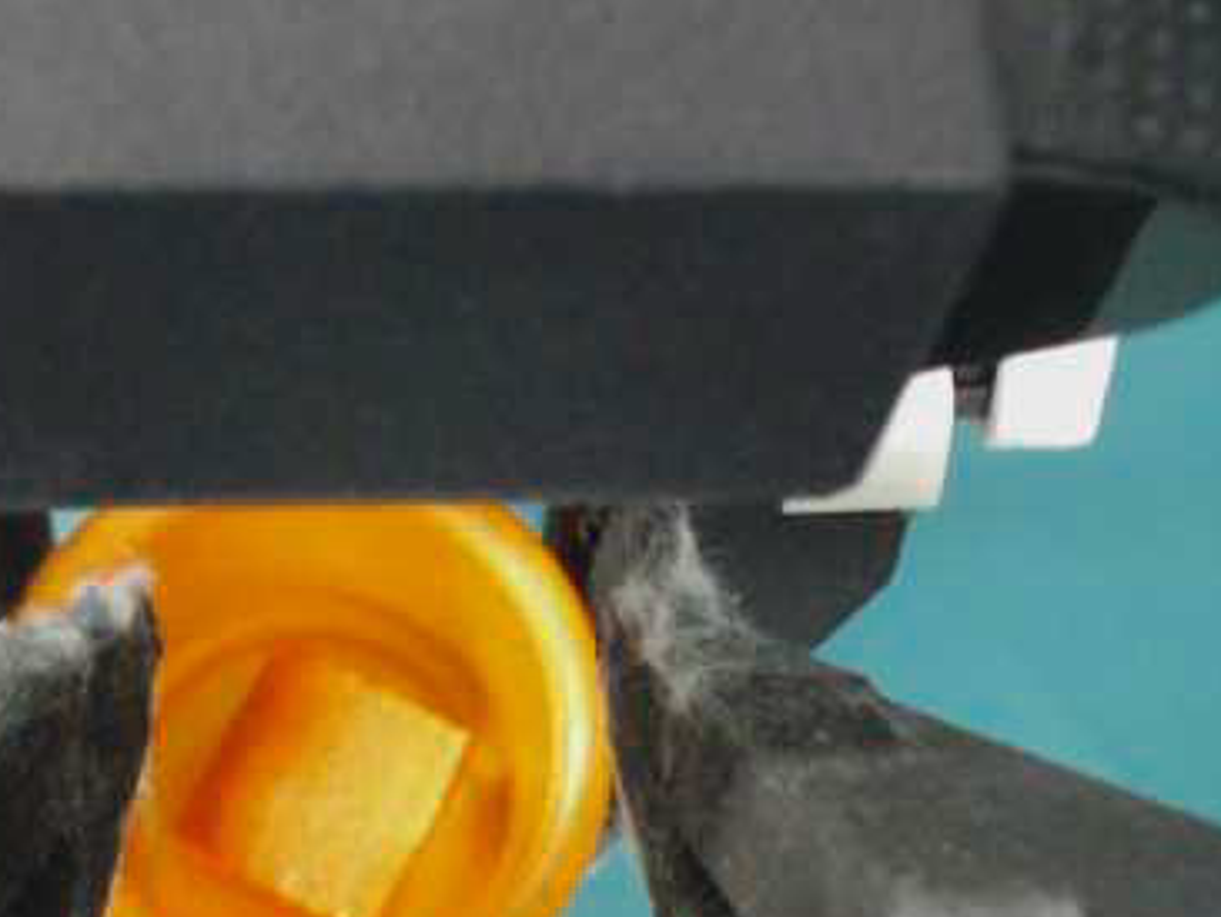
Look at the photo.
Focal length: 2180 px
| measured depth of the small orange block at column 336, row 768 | 220 millimetres |
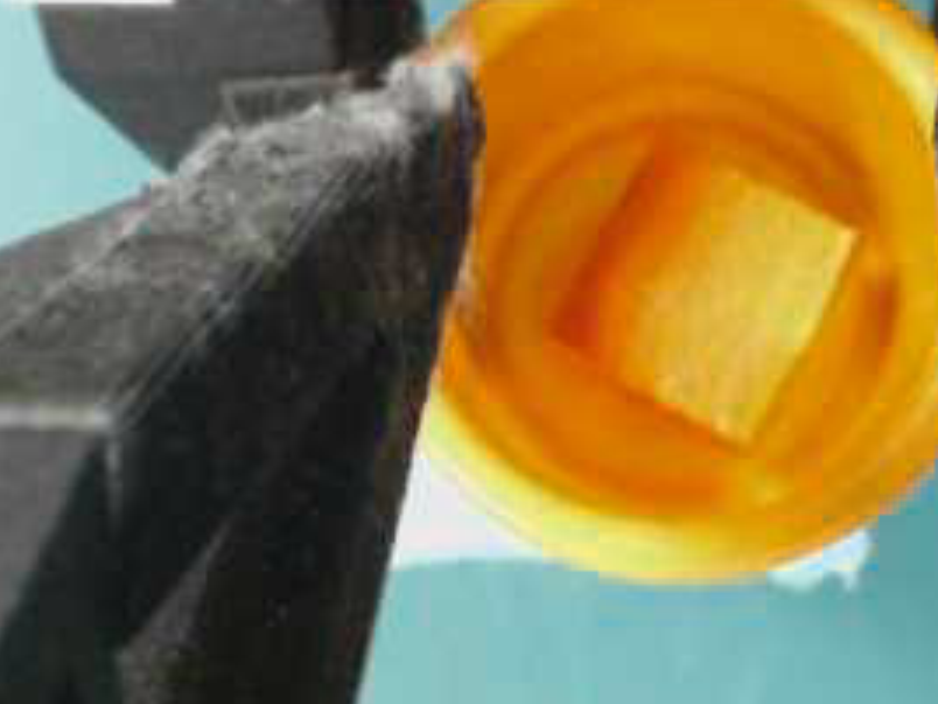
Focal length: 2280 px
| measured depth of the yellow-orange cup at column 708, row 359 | 217 millimetres |
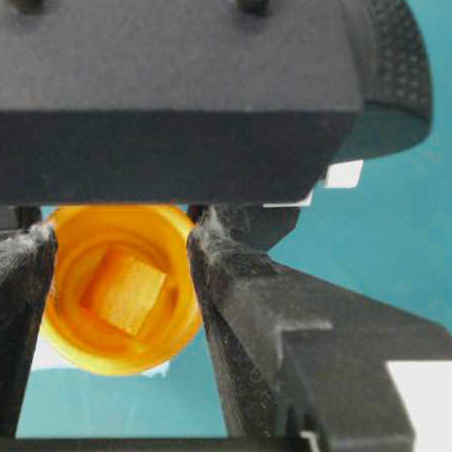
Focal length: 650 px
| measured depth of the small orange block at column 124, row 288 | 219 millimetres |
